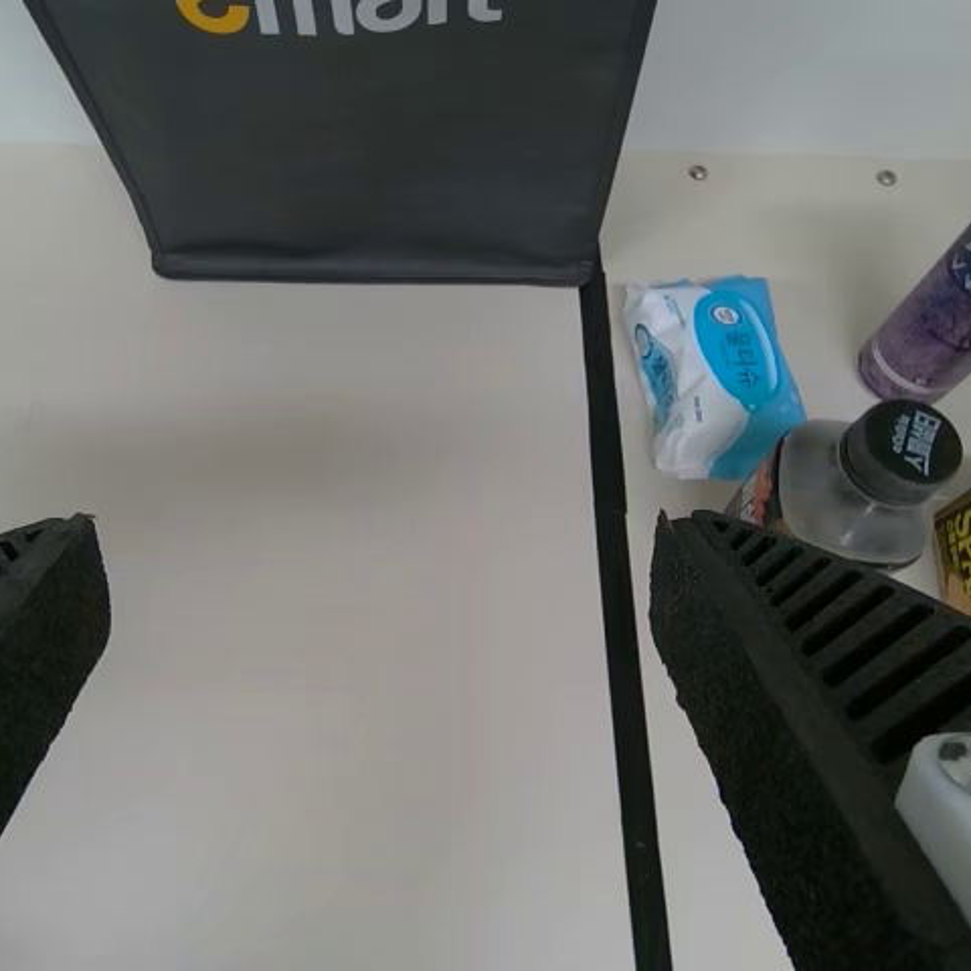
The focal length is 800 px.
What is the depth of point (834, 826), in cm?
6.4
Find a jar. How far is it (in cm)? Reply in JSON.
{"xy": [858, 488], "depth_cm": 32.5}
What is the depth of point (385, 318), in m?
0.526
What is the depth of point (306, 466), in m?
0.479
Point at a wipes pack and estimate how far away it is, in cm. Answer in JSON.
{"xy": [719, 375], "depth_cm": 45.2}
